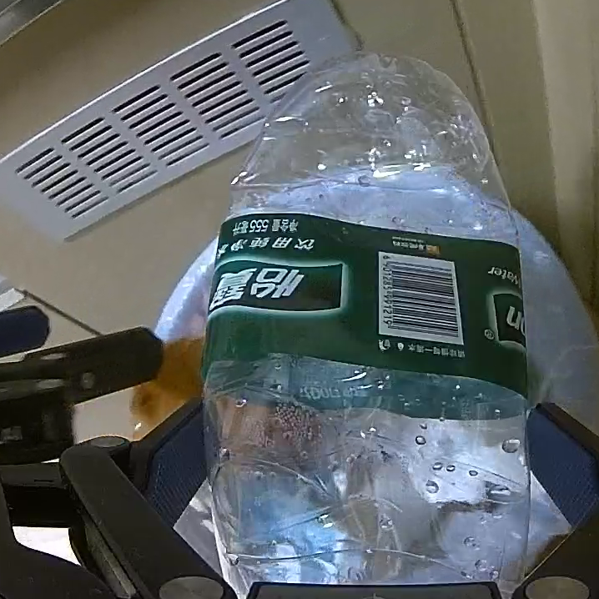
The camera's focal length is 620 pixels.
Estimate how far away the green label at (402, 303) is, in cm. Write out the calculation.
Physical span ≈ 7.6 cm
Edges: (212, 288), (523, 313)
Apparent span = sqrt((523 - 212)^2 + (313 - 288)^2) = 312 px
Depth = focal length * physical span / apparent span = 620 * 7.6 / 312 = 15.1 cm
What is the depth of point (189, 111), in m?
0.332
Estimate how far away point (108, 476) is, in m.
0.081
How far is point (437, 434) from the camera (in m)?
0.130
